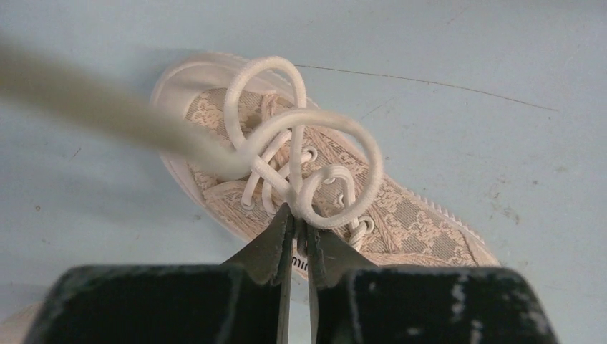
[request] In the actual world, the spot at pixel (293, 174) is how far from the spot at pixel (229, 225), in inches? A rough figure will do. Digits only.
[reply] 2
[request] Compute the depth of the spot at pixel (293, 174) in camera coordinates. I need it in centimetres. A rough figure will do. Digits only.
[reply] 15
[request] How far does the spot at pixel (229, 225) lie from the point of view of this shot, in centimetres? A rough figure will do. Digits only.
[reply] 18
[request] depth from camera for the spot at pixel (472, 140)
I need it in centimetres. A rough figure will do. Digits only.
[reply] 21
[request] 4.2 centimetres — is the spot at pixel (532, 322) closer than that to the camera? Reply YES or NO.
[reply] YES.
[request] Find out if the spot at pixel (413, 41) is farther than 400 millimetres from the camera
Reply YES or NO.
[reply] NO.
